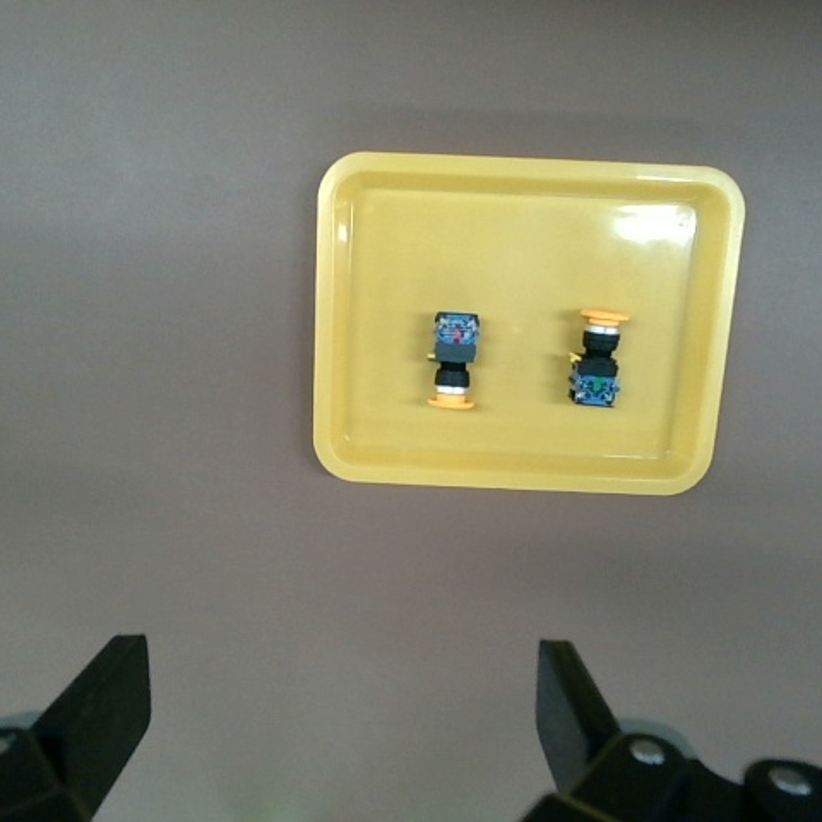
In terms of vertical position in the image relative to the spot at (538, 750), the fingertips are further up.
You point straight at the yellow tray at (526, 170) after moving 119 millimetres right and 208 millimetres up.
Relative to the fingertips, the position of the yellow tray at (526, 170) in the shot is higher.
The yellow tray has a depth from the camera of 518 millimetres.
